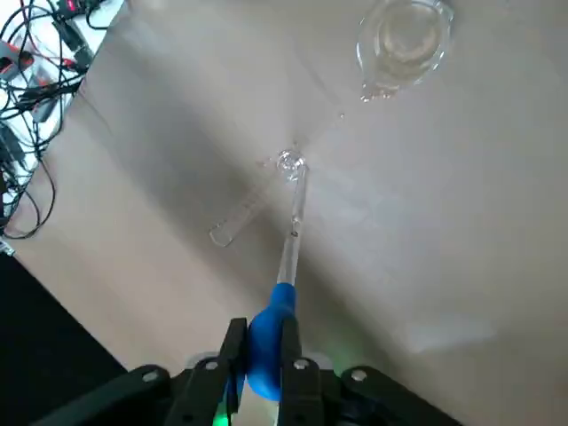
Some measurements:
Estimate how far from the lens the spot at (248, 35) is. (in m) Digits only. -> 0.525
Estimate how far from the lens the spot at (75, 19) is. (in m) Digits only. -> 0.634
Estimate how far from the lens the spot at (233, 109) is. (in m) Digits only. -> 0.597
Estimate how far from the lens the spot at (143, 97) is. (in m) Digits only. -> 0.660
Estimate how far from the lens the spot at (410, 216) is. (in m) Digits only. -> 0.567
